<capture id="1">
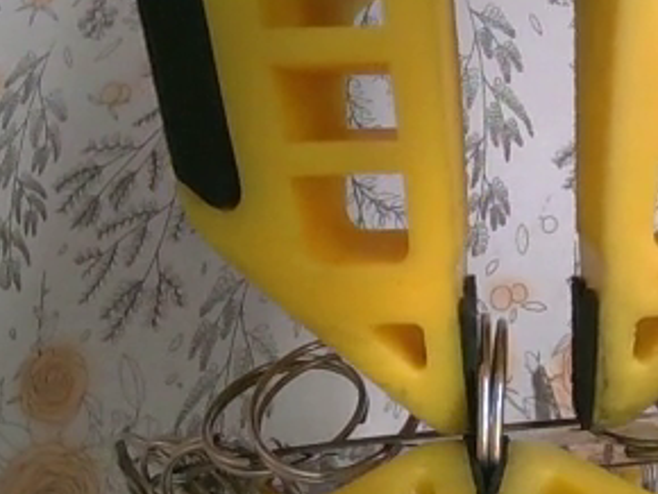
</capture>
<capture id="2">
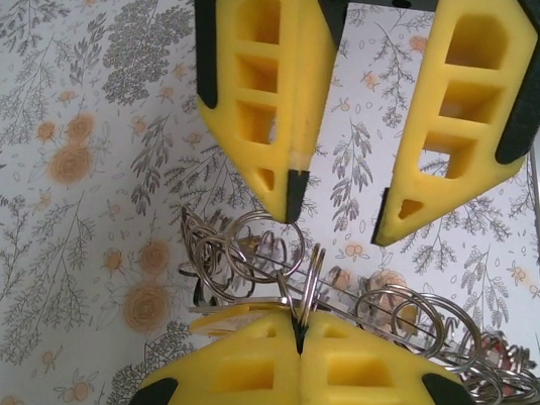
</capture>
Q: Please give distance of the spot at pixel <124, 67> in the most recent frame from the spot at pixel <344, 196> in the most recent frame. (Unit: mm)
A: 289
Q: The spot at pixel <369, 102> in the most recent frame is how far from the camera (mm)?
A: 370
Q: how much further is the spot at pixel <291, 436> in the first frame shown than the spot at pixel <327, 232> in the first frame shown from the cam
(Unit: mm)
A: 229
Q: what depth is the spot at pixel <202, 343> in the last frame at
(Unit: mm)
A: 317
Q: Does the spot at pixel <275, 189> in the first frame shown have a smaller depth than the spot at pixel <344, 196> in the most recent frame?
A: Yes
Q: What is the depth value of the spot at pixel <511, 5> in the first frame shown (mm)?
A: 348
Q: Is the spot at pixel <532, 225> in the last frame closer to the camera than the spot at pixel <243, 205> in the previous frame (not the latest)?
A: No
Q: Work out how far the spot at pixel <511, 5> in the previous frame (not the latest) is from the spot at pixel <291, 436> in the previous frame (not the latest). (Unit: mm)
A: 187
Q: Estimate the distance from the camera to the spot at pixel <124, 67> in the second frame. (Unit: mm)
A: 442
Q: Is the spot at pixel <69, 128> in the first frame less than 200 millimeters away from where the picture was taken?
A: No
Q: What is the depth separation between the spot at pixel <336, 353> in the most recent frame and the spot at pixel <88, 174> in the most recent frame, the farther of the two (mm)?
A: 326
